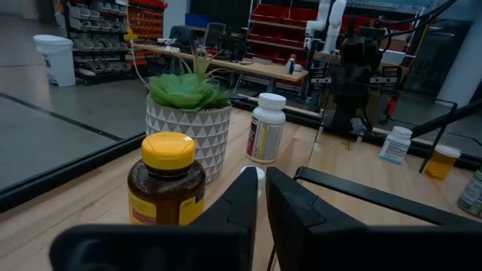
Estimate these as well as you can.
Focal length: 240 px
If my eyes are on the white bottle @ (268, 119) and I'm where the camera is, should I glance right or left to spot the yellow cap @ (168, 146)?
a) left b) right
a

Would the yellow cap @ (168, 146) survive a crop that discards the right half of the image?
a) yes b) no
a

